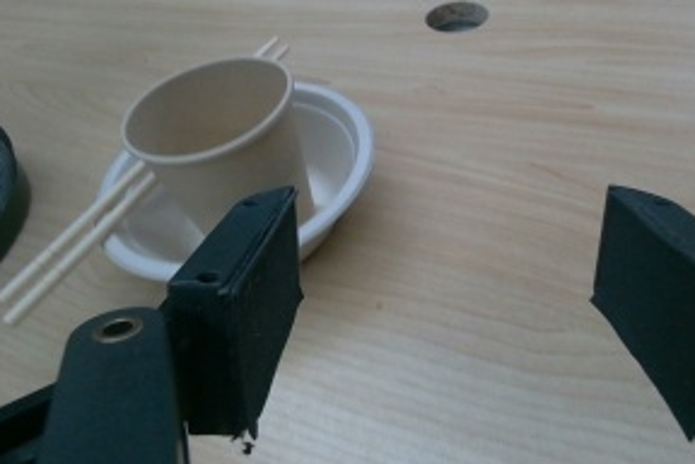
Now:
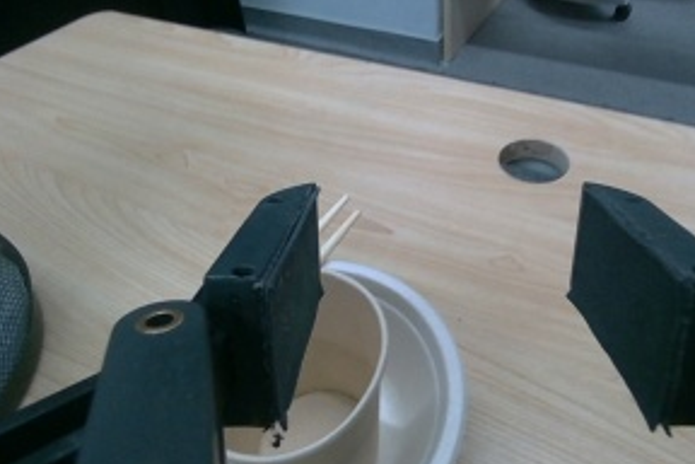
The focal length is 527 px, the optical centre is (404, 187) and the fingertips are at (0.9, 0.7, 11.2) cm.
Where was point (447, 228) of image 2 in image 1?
[378, 74]
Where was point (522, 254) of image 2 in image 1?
[443, 82]
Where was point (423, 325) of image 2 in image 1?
[346, 116]
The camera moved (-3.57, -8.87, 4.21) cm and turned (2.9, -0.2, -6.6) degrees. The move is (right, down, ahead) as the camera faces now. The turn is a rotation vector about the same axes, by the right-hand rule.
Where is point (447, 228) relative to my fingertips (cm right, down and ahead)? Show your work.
In image 1: (378, 74)
Lens distortion: small
Corrected for the turn = (378, 74) rotated by (-2.9, 0.2, 6.6) degrees = (392, 99)
Disparity in y = 99 − 228 = -129 px
Pixels from centre = 99 − 187 = -88 px
Depth = (focal length × move down − pixels from centre × move ahead) / disparity = (527 × (-8.87) − (-88) × 4.21) / (-129) = (-4674.49 − (-370.48)) / (-129) = -4304.01 / (-129) = 33.4 cm
Right of the camera = (x − centre x) × depth / focal length = (447 − 404) × 33.4 / 527 = 2.7 cm
Down from the camera = (y − centre y) × depth / focal length = (228 − 187) × 33.4 / 527 = 2.6 cm
Offset = (right, down, depth) − fingertips = (2.7, 2.6, 33.4) − (0.9, 0.7, 11.2) = (1.8, 1.9, 22.2) cm
Would the fingertips close on that exact spot? no
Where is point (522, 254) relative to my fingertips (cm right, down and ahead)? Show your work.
In image 1: (443, 82)
Lens distortion: small
Corrected for the turn = (443, 82) rotated by (-2.9, 0.2, 6.6) degrees = (455, 115)
Disparity in y = 115 − 254 = -139 px
Pixels from centre = 115 − 187 = -72 px
Depth = (focal length × move down − pixels from centre × move ahead) / disparity = (527 × (-8.87) − (-72) × 4.21) / (-139) = (-4674.49 − (-303.12)) / (-139) = -4371.37 / (-139) = 31.4 cm
Right of the camera = (x − centre x) × depth / focal length = (522 − 404) × 31.4 / 527 = 7.0 cm
Down from the camera = (y − centre y) × depth / focal length = (254 − 187) × 31.4 / 527 = 4.0 cm
Offset = (right, down, depth) − fingertips = (7.0, 4.0, 31.4) − (0.9, 0.7, 11.2) = (6.1, 3.3, 20.2) cm
Would the fingertips close on that exact spot? no
